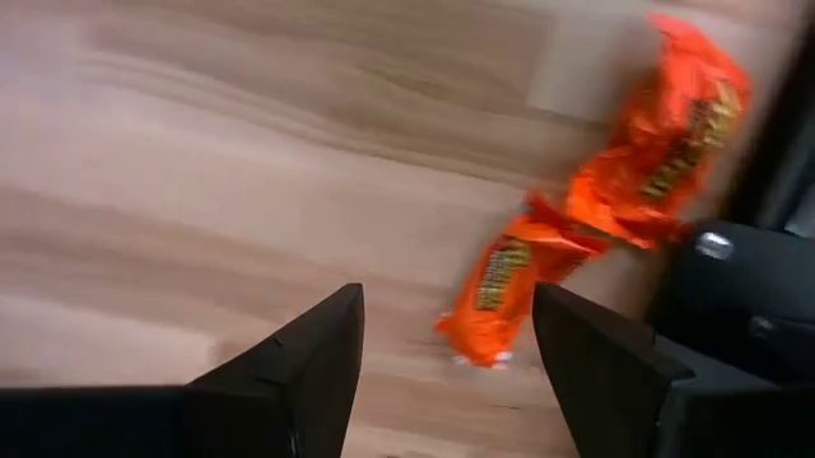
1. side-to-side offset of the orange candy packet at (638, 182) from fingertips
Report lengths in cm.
right 7.2
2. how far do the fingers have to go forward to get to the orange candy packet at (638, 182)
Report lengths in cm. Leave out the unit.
5.3
